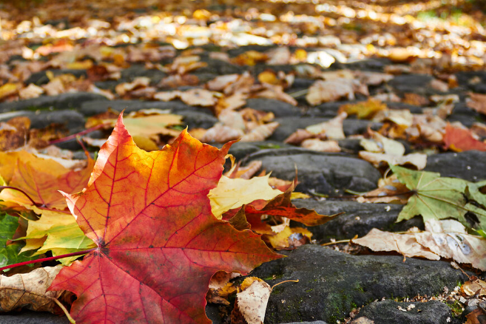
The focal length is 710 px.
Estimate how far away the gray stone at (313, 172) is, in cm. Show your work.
Opposite edges: (246, 158), (381, 176)
Real span ≈ 13.0 cm
Span in pixels = √((381 − 246)² + (176 − 158)²) = 136 px
Depth = focal length × real span / span in pixels = 710 × 13.0 / 136 = 67.9 cm
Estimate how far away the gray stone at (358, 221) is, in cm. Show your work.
Opposite edges: (309, 227), (423, 227)
Real span ≈ 9.3 cm
Span in pixels = 423 − 309 = 114 px
Depth = focal length × real span / span in pixels = 710 × 9.3 / 114 = 57.9 cm
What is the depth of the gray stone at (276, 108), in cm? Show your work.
Opposite edges: (247, 99), (300, 115)
Real span ≈ 8.0 cm
Span in pixels = √((300 − 247)² + (115 − 99)²) = 55 px
Depth = focal length × real span / span in pixels = 710 × 8.0 / 55 = 103.3 cm
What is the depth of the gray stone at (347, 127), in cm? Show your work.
Opposite edges: (273, 132), (382, 124)
Real span ≈ 13.9 cm
Span in pixels = √((382 − 273)² + (132 − 124)²) = 109 px
Depth = focal length × real span / span in pixels = 710 × 13.9 / 109 = 90.5 cm
